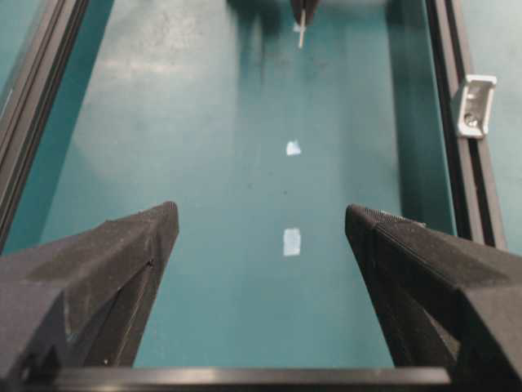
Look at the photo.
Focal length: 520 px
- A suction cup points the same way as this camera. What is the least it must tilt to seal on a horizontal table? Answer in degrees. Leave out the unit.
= 29
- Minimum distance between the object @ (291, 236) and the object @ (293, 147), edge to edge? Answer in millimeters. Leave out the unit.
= 56
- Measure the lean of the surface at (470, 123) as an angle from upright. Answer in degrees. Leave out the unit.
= 85
